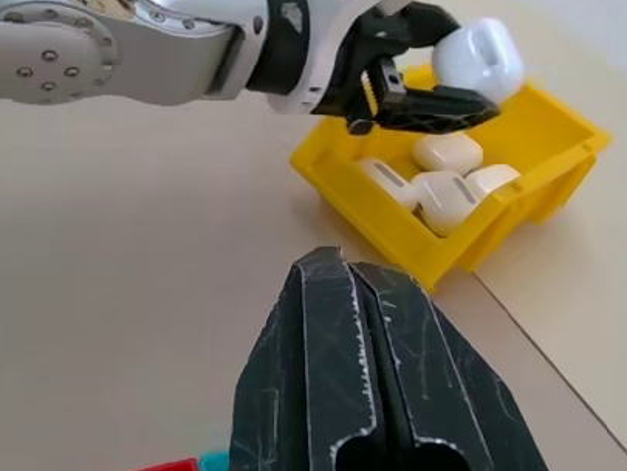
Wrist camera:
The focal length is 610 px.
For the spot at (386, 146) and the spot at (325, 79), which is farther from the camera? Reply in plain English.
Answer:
The spot at (386, 146) is further away.
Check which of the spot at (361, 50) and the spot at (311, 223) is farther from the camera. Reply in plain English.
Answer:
The spot at (311, 223) is further.
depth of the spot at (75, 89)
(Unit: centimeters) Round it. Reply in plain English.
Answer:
Estimated at 24 cm.
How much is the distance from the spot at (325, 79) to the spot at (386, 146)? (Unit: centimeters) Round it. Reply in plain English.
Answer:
~14 cm
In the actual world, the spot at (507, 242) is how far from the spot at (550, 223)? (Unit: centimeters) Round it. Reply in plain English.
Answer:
5 cm or so.
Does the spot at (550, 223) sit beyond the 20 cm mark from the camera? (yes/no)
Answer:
yes
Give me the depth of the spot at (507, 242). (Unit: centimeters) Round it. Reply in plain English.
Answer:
That's 42 cm.
